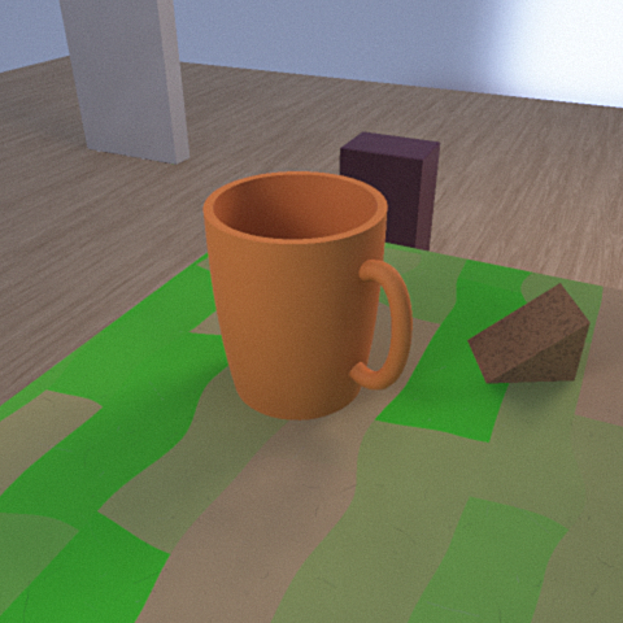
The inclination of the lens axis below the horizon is 32°.
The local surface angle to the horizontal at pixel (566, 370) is 90°.
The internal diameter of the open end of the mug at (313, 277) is 82 millimetres.
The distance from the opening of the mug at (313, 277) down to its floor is 106 millimetres.
